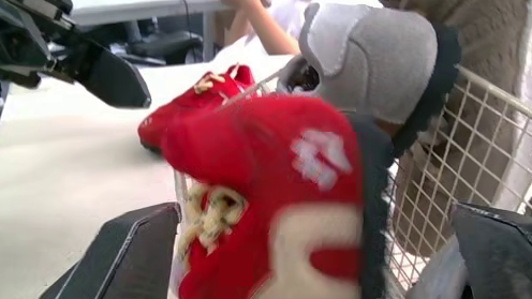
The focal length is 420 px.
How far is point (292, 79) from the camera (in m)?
0.209
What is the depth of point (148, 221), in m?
0.089
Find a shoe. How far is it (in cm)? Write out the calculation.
Location: (212, 90)
Edges: (141, 143), (247, 66)
Size in pixels = sqrt((247 - 141)**2 + (143 - 66)**2) = 131 px
Physical size ~ 15.8 cm
Distance from the camera = focal length * physical size / size in pixels = 420 * 15.8 / 131 = 50.7 cm
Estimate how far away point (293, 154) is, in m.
0.098
